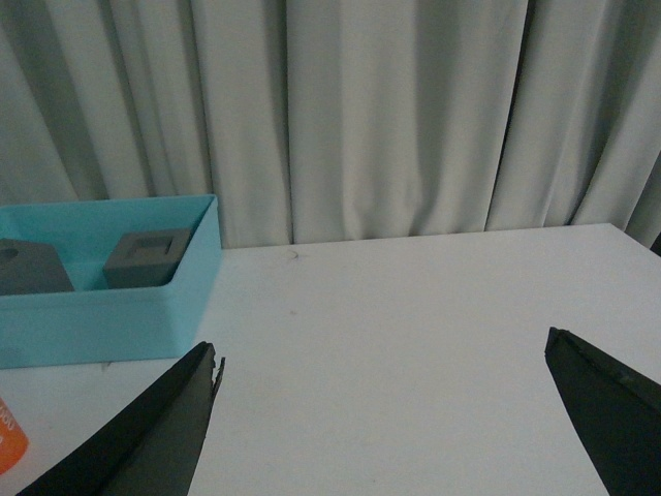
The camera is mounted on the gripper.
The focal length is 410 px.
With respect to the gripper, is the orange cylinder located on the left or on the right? left
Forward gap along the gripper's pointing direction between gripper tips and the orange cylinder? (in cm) 14.8cm
